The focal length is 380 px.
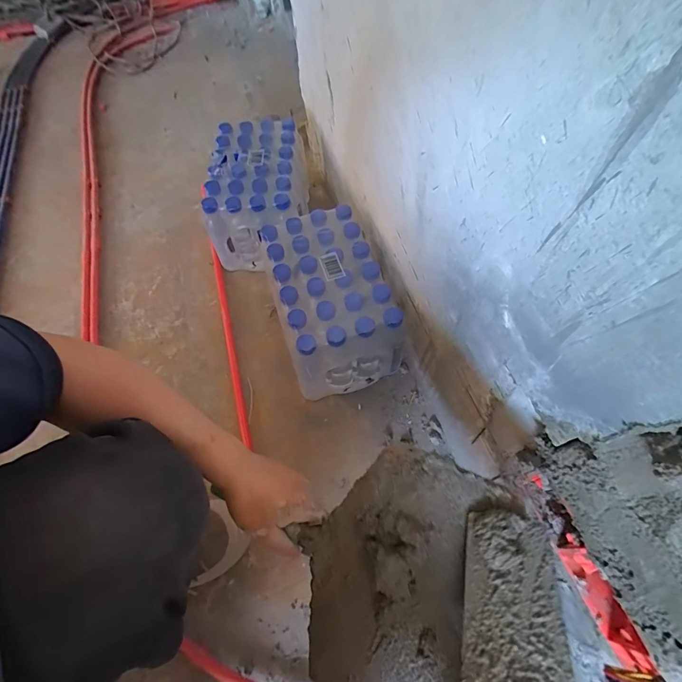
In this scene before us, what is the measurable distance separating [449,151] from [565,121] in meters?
0.153

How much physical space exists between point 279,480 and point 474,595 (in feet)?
0.676

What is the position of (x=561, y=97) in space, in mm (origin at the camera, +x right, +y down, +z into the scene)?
(141, -156, 240)

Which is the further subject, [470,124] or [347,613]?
[347,613]

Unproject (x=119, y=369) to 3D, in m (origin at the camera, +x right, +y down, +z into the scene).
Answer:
(-0.217, 0.028, 0.368)

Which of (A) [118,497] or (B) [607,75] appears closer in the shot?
(B) [607,75]

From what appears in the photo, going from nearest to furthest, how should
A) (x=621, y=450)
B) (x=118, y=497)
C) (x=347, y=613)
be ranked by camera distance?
(x=118, y=497), (x=621, y=450), (x=347, y=613)

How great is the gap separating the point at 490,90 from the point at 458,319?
0.258 m

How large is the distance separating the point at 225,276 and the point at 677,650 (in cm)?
88.2

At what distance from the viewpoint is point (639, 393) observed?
0.255 meters

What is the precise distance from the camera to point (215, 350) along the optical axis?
2.614 feet

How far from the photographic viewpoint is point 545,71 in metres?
0.244

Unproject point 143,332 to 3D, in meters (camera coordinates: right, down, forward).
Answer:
(-0.436, -0.019, 0.829)

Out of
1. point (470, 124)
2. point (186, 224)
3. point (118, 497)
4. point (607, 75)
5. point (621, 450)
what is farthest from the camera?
point (186, 224)

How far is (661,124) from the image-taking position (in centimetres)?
18.9

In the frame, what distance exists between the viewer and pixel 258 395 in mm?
756

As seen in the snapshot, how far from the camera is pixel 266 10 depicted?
130.5cm

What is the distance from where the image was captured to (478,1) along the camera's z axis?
28.3 cm

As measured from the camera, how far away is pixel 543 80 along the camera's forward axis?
0.248 metres

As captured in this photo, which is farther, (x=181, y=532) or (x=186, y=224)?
(x=186, y=224)

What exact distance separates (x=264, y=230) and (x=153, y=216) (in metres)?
0.519

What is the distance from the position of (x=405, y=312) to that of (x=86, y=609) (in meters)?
0.576

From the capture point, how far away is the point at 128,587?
0.777 feet
